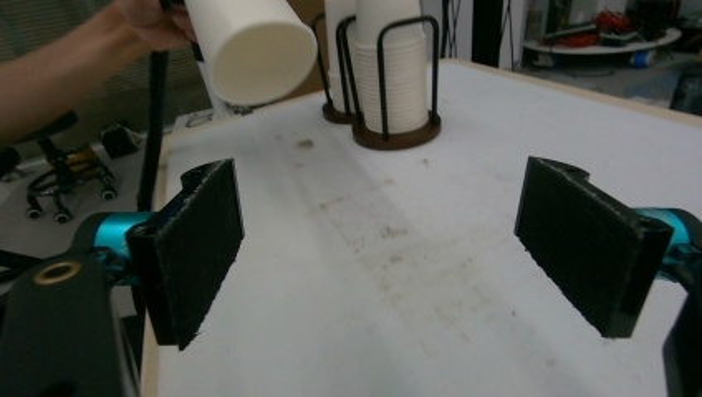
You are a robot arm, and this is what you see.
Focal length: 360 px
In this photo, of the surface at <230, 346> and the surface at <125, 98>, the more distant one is the surface at <125, 98>.
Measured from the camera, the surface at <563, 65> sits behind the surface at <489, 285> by 221.6 cm.
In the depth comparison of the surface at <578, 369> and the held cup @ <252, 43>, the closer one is the surface at <578, 369>.
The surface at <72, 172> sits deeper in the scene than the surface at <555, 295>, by 168.8 cm.
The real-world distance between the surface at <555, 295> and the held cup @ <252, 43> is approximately 22.6 cm.
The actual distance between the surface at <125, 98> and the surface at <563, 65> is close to 296.3 cm.
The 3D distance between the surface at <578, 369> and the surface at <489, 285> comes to 6.3 cm.
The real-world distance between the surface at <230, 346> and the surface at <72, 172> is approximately 220.7 cm.
